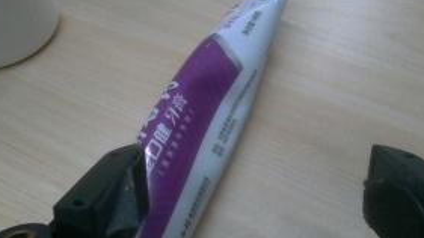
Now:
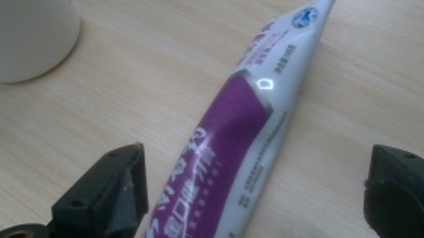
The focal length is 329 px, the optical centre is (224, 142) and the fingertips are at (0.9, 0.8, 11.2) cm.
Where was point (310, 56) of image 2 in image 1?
[275, 21]
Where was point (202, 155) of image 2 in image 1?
[175, 102]
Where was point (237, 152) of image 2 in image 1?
[210, 103]
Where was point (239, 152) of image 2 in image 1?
[211, 103]
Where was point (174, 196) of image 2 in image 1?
[146, 138]
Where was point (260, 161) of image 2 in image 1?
[233, 115]
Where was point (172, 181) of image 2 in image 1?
[145, 127]
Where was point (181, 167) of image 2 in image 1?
[154, 114]
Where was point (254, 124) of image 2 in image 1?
[225, 78]
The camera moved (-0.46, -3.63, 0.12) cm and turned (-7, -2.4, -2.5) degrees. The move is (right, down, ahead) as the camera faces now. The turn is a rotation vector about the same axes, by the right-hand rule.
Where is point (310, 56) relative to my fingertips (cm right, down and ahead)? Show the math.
Same point in image 1: (275, 21)
Lens distortion: small
Corrected for the turn = (275, 21) rotated by (7, 2.4, 2.5) degrees = (299, -25)
Disparity in y = -25 − 56 = -81 px
Pixels from centre = -25 − 142 = -167 px
Depth = (focal length × move down − pixels from centre × move ahead) ÷ disparity = (329 × (-3.63) − (-167) × 0.12) ÷ (-81) = (-1194.27 − (-20.04)) ÷ (-81) = -1174.23 ÷ (-81) = 14.5 cm
Right of the camera = (x − centre x) × depth ÷ focal length = (310 − 224) × 14.5 ÷ 329 = 3.8 cm
Down from the camera = (y − centre y) × depth ÷ focal length = (56 − 142) × 14.5 ÷ 329 = -3.8 cm
From the fingertips = (right, down, depth) − fingertips = (3.8, -3.8, 14.5) − (0.9, 0.8, 11.2) = (2.9, -4.6, 3.3) cm
Is that point where the fingertips would close? no
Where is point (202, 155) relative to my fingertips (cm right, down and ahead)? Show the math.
Same point in image 1: (175, 102)
Lens distortion: small
Corrected for the turn = (175, 102) rotated by (7, 2.4, 2.5) degrees = (191, 59)
Disparity in y = 59 − 155 = -96 px
Pixels from centre = 59 − 142 = -83 px
Depth = (focal length × move down − pixels from centre × move ahead) ÷ disparity = (329 × (-3.63) − (-83) × 0.12) ÷ (-96) = (-1194.27 − (-9.96)) ÷ (-96) = -1184.31 ÷ (-96) = 12.3 cm
Right of the camera = (x − centre x) × depth ÷ focal length = (202 − 224) × 12.3 ÷ 329 = -0.8 cm
Down from the camera = (y − centre y) × depth ÷ focal length = (155 − 142) × 12.3 ÷ 329 = 0.5 cm
From the fingertips = (right, down, depth) − fingertips = (-0.8, 0.5, 12.3) − (0.9, 0.8, 11.2) = (-1.7, -0.3, 1.1) cm
Is that point where the fingertips would close? maybe
